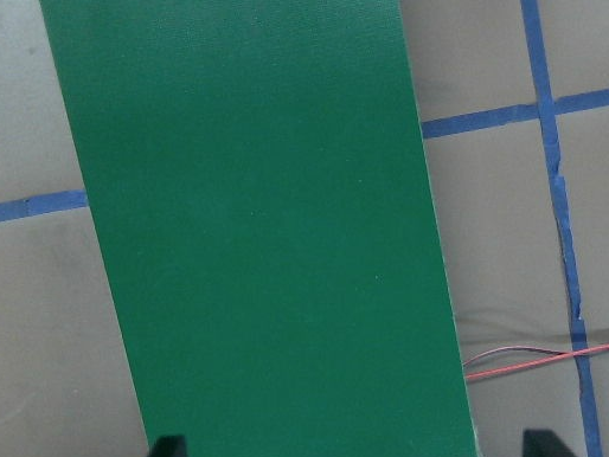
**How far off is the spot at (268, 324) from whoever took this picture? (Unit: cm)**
24.5

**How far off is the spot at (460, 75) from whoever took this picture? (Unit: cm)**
31.9

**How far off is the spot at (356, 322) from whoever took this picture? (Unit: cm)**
24.8

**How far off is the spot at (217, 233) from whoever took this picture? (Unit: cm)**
24.0

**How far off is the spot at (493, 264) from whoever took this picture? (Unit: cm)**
32.8

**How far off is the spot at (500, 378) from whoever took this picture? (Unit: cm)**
33.2

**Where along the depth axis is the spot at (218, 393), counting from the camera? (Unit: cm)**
24.4

